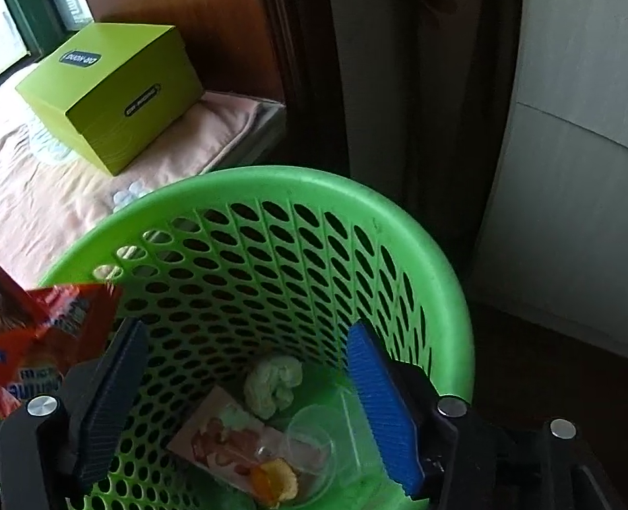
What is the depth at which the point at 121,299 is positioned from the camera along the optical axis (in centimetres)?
29.0

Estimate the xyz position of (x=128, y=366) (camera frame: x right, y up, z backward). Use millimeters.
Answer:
(-46, -29, -93)

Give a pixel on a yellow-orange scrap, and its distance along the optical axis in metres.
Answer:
(276, 479), 0.328 metres

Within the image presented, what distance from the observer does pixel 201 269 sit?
1.050 ft

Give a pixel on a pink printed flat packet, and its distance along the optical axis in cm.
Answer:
[230, 440], 34.6 cm

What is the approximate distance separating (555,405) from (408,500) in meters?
0.80

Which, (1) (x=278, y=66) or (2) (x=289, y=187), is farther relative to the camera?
(1) (x=278, y=66)

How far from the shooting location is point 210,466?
1.071ft

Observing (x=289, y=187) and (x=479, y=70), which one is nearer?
(x=289, y=187)

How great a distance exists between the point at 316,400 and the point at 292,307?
0.354ft

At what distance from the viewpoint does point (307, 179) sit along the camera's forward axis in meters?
0.25

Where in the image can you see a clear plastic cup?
(313,446)

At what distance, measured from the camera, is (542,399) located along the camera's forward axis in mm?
735

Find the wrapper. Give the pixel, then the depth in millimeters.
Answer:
(32, 331), 131 millimeters

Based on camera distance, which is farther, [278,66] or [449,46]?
[449,46]

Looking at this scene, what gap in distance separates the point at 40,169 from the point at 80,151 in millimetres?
77

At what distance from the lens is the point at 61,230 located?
1.045 ft

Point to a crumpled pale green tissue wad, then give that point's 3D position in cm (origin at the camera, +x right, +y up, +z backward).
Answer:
(275, 381), at (-3.4, -12.1, -37.6)

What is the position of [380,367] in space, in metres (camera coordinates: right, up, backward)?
(0.017, -0.028, -0.098)

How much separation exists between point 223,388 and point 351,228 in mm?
217

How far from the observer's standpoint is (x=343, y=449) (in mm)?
357

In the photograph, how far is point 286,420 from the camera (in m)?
0.38
